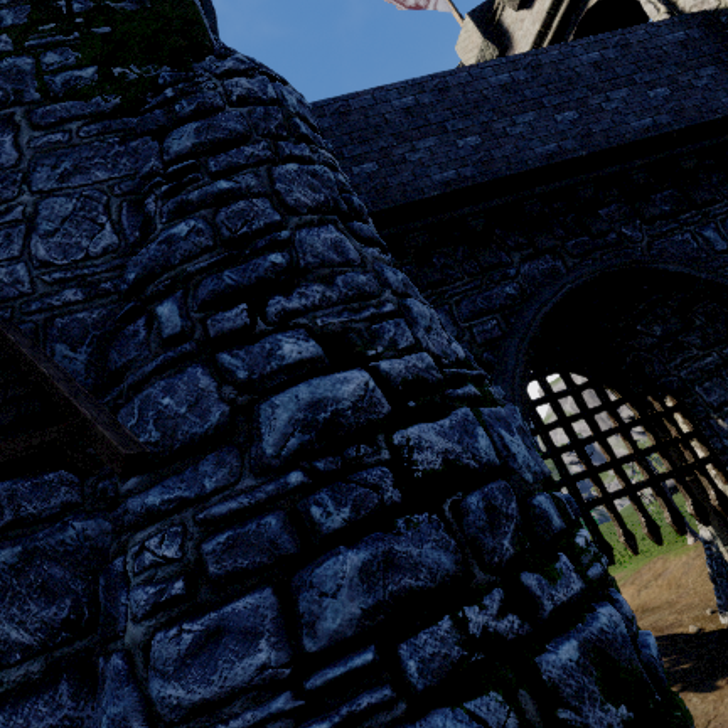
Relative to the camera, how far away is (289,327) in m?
4.00

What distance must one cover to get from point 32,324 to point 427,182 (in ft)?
20.8

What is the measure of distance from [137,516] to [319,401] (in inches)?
57.4

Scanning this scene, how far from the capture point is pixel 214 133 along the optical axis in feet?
16.2

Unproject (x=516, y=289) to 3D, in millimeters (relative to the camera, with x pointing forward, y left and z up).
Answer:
(8717, -2346, 1226)

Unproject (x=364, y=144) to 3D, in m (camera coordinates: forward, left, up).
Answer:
(8.74, 0.00, 3.71)

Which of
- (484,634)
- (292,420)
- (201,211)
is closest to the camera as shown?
(484,634)

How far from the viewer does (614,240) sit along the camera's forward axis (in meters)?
9.24

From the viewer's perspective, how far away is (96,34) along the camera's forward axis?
5.36 meters

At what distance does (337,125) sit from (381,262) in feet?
16.6

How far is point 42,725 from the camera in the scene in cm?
346

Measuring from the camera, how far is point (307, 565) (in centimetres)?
331

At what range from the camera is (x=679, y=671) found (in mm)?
13024

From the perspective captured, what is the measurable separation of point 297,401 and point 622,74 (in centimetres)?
984

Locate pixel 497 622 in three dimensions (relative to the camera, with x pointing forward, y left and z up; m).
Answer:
(3.28, -0.71, -1.40)

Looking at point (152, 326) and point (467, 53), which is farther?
point (467, 53)

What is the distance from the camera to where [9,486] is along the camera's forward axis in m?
3.84

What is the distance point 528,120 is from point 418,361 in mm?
7070

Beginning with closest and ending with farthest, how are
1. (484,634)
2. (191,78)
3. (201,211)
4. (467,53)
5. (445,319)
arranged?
(484,634) → (201,211) → (191,78) → (445,319) → (467,53)

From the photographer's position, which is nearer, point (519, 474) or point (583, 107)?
point (519, 474)

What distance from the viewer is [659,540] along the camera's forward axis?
10.7 meters

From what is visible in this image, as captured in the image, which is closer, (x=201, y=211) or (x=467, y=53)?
(x=201, y=211)

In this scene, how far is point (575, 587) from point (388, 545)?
123 centimetres
